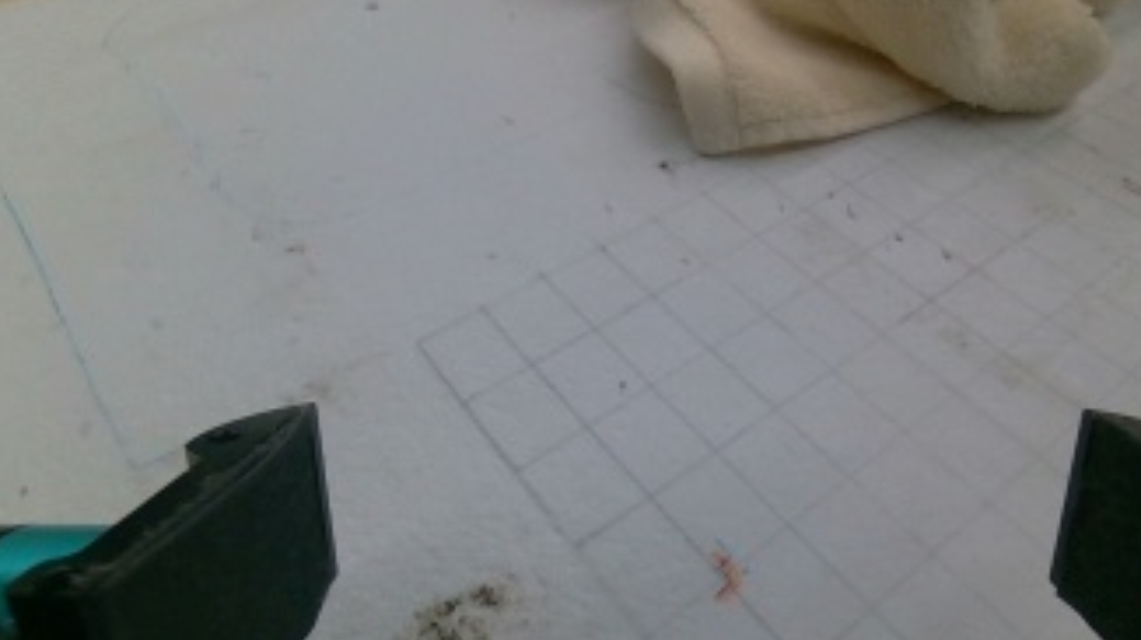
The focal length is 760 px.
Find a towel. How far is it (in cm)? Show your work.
Location: (810, 57)
Opposite edges: (666, 64), (1104, 64)
Size in the image = 1104 - 666 = 438 px
Physical size: about 14.4 cm
Depth = focal length * physical size / size in the image = 760 * 14.4 / 438 = 25.0 cm
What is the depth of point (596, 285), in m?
0.209
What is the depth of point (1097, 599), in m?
0.090
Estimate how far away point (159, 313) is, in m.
0.202
